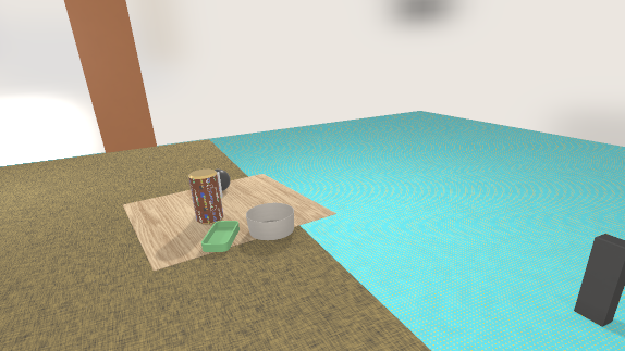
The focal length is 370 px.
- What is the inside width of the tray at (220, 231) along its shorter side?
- 0.051 metres
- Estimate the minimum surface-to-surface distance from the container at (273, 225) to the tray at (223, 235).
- 0.024 metres
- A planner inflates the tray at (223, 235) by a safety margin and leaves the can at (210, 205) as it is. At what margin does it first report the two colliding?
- 0.030 metres
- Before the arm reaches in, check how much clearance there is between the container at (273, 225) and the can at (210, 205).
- 0.090 metres
